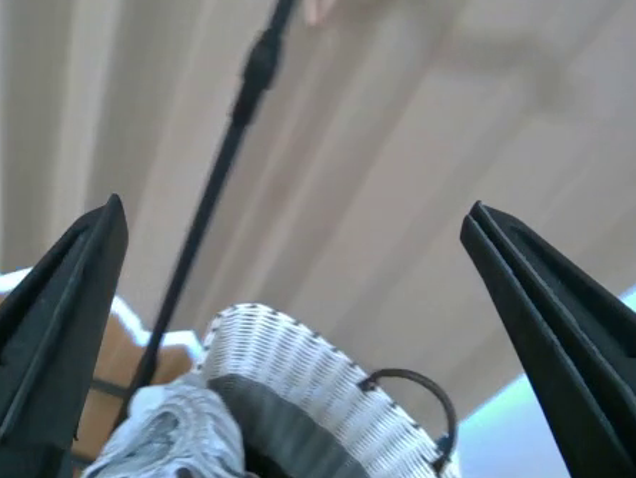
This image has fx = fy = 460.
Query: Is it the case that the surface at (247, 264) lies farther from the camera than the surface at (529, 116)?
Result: yes
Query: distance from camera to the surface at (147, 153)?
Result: 79.6 cm
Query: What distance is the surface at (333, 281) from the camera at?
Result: 104.0 cm
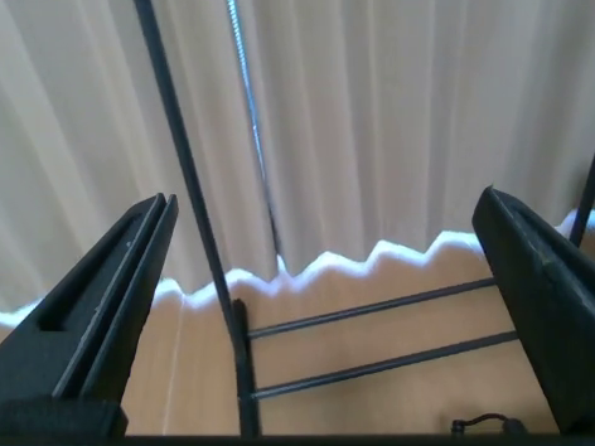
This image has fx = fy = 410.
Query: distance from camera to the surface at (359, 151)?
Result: 95.1 cm
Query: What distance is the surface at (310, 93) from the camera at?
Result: 89.7 cm
